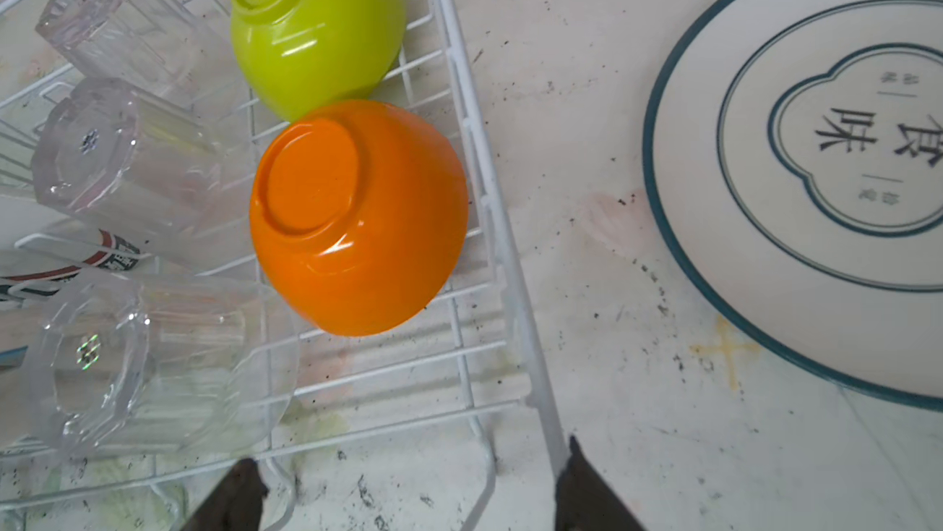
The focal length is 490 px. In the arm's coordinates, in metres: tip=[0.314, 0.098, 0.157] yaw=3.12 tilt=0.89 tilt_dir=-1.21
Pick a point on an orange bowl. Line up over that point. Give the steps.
Orange bowl: pixel (359, 216)
Spot straight below the gripper: (538, 427)
Error right in the picture ≈ -0.055 m
Error up in the picture ≈ 0.080 m
Picture right, in the arm's axes = (cos(yaw), sin(yaw)) = (cos(3.12), sin(3.12)) = (-1.000, 0.022)
Picture up, in the arm's axes = (-sin(yaw), cos(yaw)) = (-0.022, -1.000)
Move = error right × picture right + error up × picture up = -0.055 × (-1.000, 0.022) + 0.080 × (-0.022, -1.000) = (0.053, -0.081) m
New position = tip + move = (0.314, 0.098) + (0.053, -0.081) = (0.367, 0.017) m
Distance to move = √(0.053² + (-0.081)²) = 0.097 m
Lined up to begin with (within 0.02 m)? 0.097 ≥ 0.02, so no
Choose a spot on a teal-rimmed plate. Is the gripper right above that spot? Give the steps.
Teal-rimmed plate: pixel (885, 168)
Spot straight below the gripper: (538, 427)
Error right in the picture ≈ 0.145 m
Error up in the picture ≈ 0.092 m
Picture right, in the arm's axes = (cos(yaw), sin(yaw)) = (cos(3.12), sin(3.12)) = (-1.000, 0.022)
Picture up, in the arm's axes = (-sin(yaw), cos(yaw)) = (-0.022, -1.000)
Move = error right × picture right + error up × picture up = 0.145 × (-1.000, 0.022) + 0.092 × (-0.022, -1.000) = (-0.147, -0.089) m
New position = tip + move = (0.314, 0.098) + (-0.147, -0.089) = (0.167, 0.009) m
Distance to move = √((-0.147)² + (-0.089)²) = 0.172 m
Lined up (within 0.02 m)? 0.172 ≥ 0.02, so no
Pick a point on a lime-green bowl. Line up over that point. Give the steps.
Lime-green bowl: pixel (318, 17)
Spot straight below the gripper: (538, 427)
Error right in the picture ≈ -0.084 m
Error up in the picture ≈ 0.188 m
Picture right, in the arm's axes = (cos(yaw), sin(yaw)) = (cos(3.12), sin(3.12)) = (-1.000, 0.022)
Picture up, in the arm's axes = (-sin(yaw), cos(yaw)) = (-0.022, -1.000)
Move = error right × picture right + error up × picture up = -0.084 × (-1.000, 0.022) + 0.188 × (-0.022, -1.000) = (0.080, -0.190) m
New position = tip + move = (0.314, 0.098) + (0.080, -0.190) = (0.394, -0.092) m
Distance to move = √(0.080² + (-0.190)²) = 0.206 m
Lined up to begin with (within 0.02 m)? 0.206 ≥ 0.02, so no
